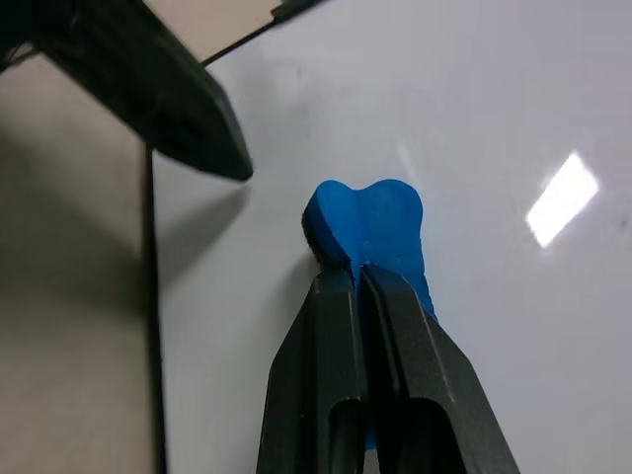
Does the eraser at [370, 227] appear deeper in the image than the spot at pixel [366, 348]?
Yes
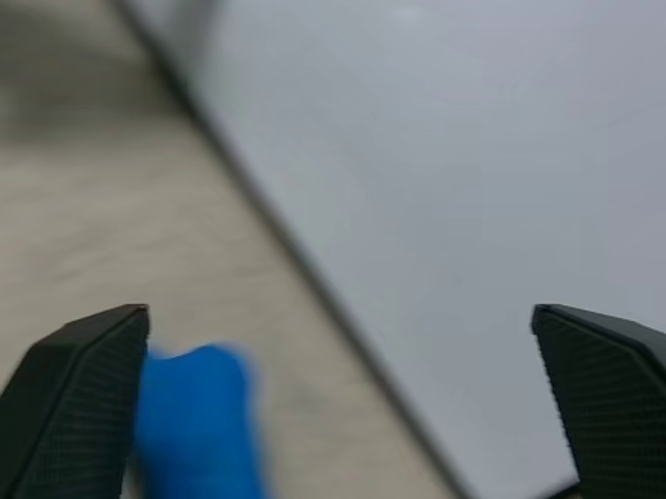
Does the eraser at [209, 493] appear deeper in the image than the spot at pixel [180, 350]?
No
